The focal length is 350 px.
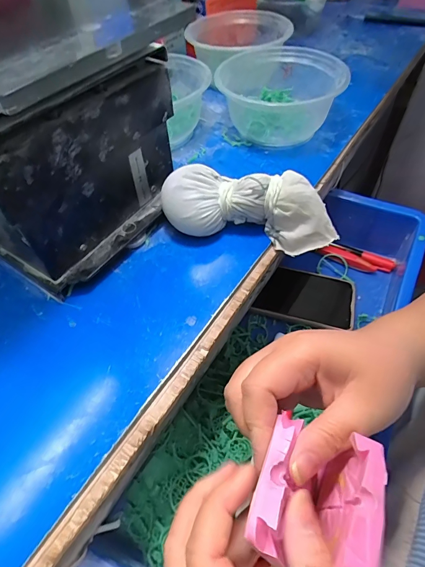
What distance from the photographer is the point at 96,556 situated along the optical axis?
22.4 cm

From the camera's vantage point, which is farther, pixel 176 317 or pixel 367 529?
pixel 176 317

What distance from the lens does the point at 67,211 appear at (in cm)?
24.6

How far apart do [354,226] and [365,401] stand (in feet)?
1.05

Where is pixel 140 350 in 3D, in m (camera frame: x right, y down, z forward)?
(-0.050, 0.047, 0.244)

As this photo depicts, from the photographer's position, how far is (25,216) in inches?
8.39

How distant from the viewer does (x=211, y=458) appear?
304mm

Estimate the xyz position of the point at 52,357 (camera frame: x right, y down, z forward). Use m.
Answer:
(-0.114, 0.052, 0.247)

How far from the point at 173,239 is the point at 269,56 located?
10.41 inches

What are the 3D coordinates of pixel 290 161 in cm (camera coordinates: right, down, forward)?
(8.3, -12.8, 36.6)

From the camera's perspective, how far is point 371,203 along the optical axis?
412mm

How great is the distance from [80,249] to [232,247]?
0.406 ft

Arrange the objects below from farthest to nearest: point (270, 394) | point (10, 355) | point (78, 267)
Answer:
1. point (78, 267)
2. point (10, 355)
3. point (270, 394)

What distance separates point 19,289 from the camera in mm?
282

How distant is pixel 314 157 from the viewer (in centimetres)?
37.1

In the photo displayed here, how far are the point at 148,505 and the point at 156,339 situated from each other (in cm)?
15.2

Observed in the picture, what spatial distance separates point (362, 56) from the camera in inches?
20.24

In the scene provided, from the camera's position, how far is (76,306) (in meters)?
0.27

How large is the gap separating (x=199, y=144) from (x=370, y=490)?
36.3 cm

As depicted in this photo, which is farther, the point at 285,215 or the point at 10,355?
the point at 285,215

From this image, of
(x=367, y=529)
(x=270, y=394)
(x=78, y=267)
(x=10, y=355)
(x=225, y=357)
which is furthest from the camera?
(x=225, y=357)

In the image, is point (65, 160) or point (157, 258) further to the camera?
point (157, 258)

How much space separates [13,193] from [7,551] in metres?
0.19
